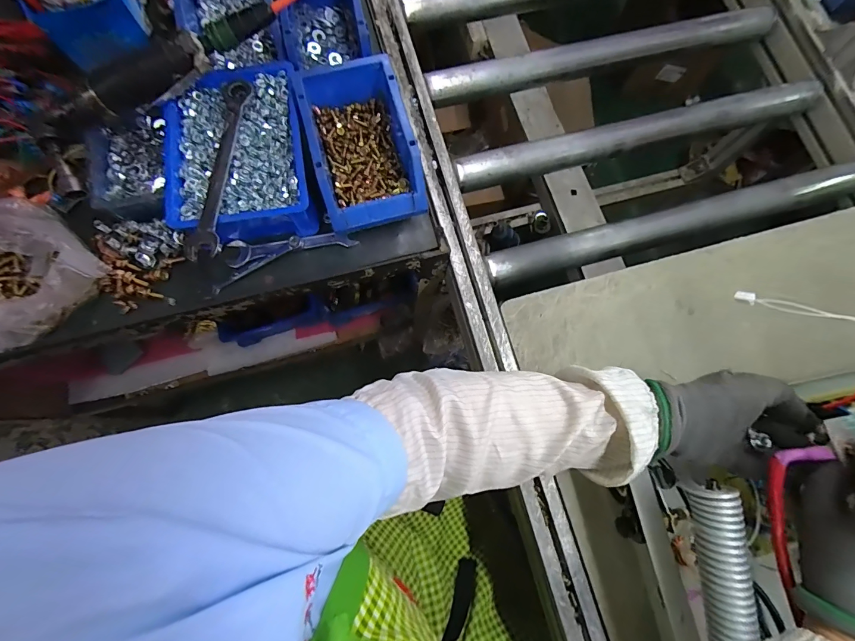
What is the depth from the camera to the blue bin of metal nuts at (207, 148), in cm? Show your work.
Edges: (248, 67), (248, 242)
Real size across the line of sight ≈ 20.5 cm
Size in pixels = 242 - 67 = 175 px
Focal length ≈ 380 px
Distance = focal length · real size / size in pixels = 380 · 20.5 / 175 = 44.5 cm
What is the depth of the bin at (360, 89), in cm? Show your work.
Edges: (342, 63), (383, 224)
Real size across the line of sight ≈ 19.6 cm
Size in pixels = √((383 - 342)² + (224 - 63)²) = 166 px
Distance = focal length · real size / size in pixels = 380 · 19.6 / 166 = 44.9 cm
